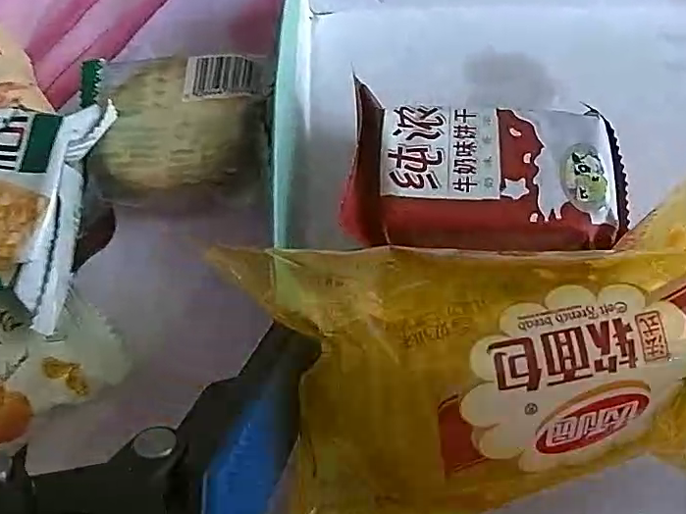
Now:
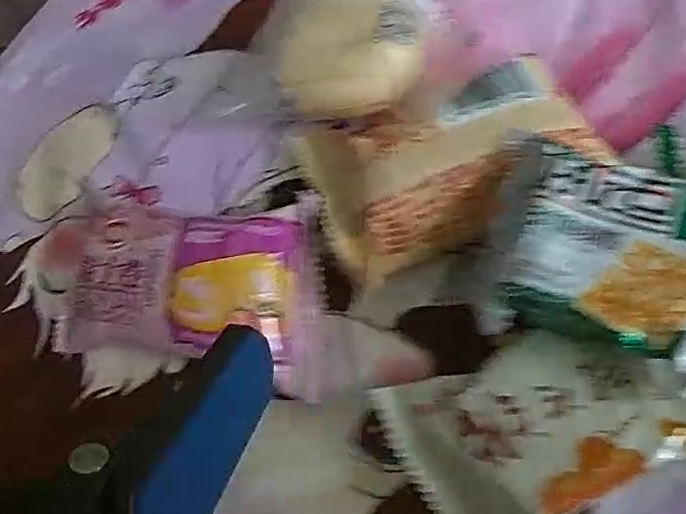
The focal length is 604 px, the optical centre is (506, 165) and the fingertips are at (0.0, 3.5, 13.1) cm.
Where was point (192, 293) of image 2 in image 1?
out of view
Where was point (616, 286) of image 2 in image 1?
out of view
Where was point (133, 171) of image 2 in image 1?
out of view
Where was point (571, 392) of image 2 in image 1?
out of view
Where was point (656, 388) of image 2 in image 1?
[41, 328]
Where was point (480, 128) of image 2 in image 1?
out of view
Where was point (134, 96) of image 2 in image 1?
out of view
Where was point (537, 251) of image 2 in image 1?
out of view
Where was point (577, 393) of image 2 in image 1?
out of view
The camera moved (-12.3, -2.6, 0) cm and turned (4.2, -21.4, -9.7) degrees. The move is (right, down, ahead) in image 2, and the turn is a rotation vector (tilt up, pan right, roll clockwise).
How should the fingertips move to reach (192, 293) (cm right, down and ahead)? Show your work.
In image 1: out of view, so can't triangulate
Depth by eye ~ 16.6 cm
Right of the camera ~ -9.7 cm
Down from the camera ~ 4.0 cm
Offset = (right, down, depth) - fingertips = (-9.7, 4.0, 16.6) - (0.0, 3.5, 13.1) = (-9.7, 0.5, 3.5) cm
Would closing now pinch that exact spot? no
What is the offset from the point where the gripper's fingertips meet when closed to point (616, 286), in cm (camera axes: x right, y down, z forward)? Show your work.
In image 1: out of view, so can't triangulate
Depth by eye ~ 15.8 cm
Right of the camera ~ 3.0 cm
Down from the camera ~ 3.3 cm
Offset = (right, down, depth) - fingertips = (3.0, 3.3, 15.8) - (0.0, 3.5, 13.1) = (3.0, -0.2, 2.7) cm
Would closing now pinch that exact spot? no
